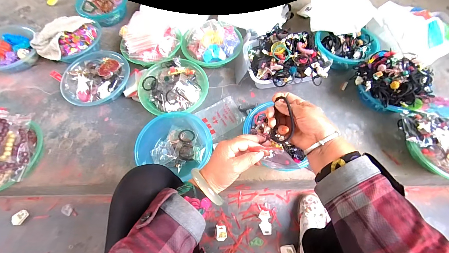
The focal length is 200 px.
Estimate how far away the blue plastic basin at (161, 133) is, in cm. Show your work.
Edges: (133, 148), (212, 148)
Physical size ≈ 25.0 cm
Apparent size = 212 − 133 = 79 px
Distance = focal length × physical size / apparent size = 200 × 25.0 / 79 = 63.3 cm
